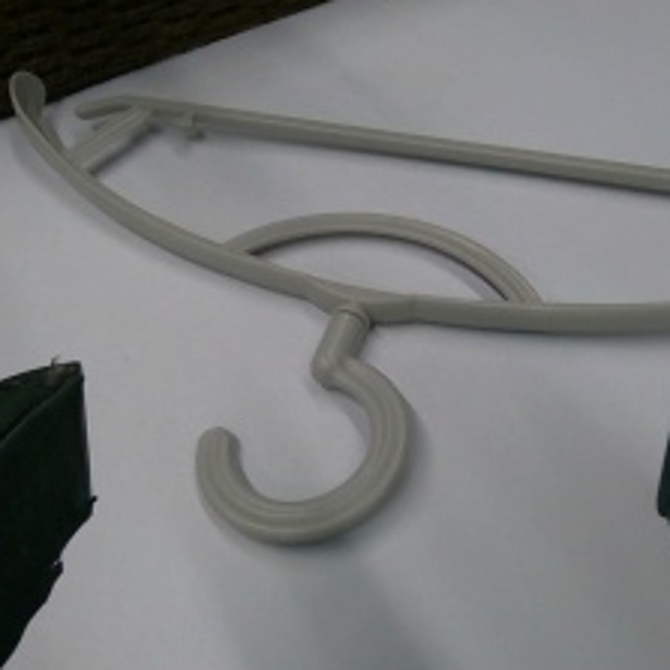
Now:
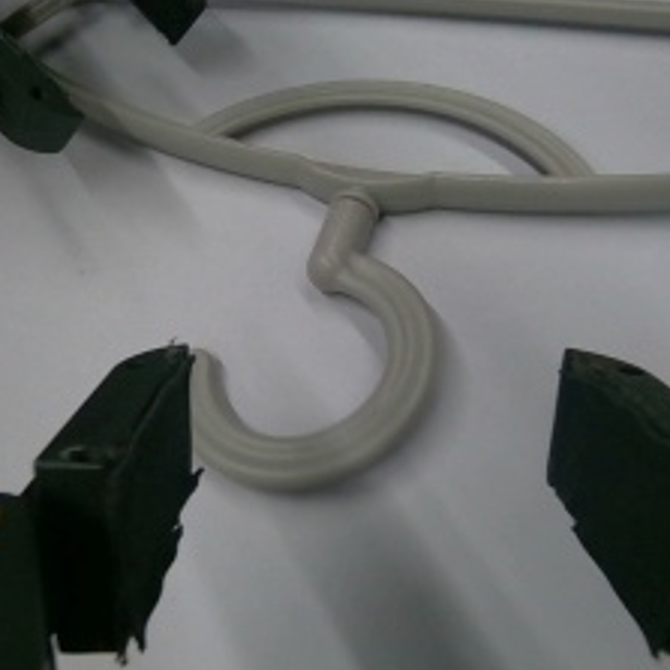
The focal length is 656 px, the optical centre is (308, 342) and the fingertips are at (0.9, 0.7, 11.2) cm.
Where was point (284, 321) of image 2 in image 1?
[291, 408]
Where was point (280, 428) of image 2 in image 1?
[283, 494]
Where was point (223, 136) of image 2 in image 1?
[247, 254]
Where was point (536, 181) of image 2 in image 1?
[499, 305]
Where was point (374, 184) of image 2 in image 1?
[366, 301]
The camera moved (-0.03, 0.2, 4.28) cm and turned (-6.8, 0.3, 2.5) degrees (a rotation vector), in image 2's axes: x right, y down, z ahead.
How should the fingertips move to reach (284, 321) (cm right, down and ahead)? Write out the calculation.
In image 1: (291, 408)
Lens distortion: small
With the camera's turn undone = (291, 408) rotated by (6.8, -0.3, -2.5) degrees = (289, 331)
Shift in y = 331 - 321 = 10 px
Pixels from centre = 331 - 342 = -11 px
Depth = (focal length * move down - pixels from centre * move ahead) / shift = (656 * 0.2 - (-11) * 4.28) / 10 = (131.2 - (-47.08)) / 10 = 178.28 / 10 = 17.8 cm
Right of the camera = (x - centre x) * depth / focal length = (284 - 308) * 17.8 / 656 = -0.7 cm
Down from the camera = (y - centre y) * depth / focal length = (321 - 342) * 17.8 / 656 = -0.6 cm
From the fingertips = (right, down, depth) - fingertips = (-0.7, -0.6, 17.8) - (0.9, 0.7, 11.2) = (-1.6, -1.3, 6.6) cm
Is that point where the fingertips would close? no
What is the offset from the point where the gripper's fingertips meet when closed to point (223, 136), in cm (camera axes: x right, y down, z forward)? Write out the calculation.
In image 1: (247, 254)
Lens distortion: small
With the camera's turn undone = (247, 254) rotated by (6.8, -0.3, -2.5) degrees = (236, 176)
Shift in y = 176 - 136 = 40 px
Pixels from centre = 176 - 342 = -166 px
Depth = (focal length * move down - pixels from centre * move ahead) / shift = (656 * 0.2 - (-166) * 4.28) / 40 = (131.2 - (-710.48)) / 40 = 841.68 / 40 = 21.0 cm
Right of the camera = (x - centre x) * depth / focal length = (223 - 308) * 21.0 / 656 = -2.7 cm
Down from the camera = (y - centre y) * depth / focal length = (136 - 342) * 21.0 / 656 = -6.6 cm
From the fingertips = (right, down, depth) - fingertips = (-2.7, -6.6, 21.0) - (0.9, 0.7, 11.2) = (-3.6, -7.3, 9.8) cm
Is that point where the fingertips would close? no
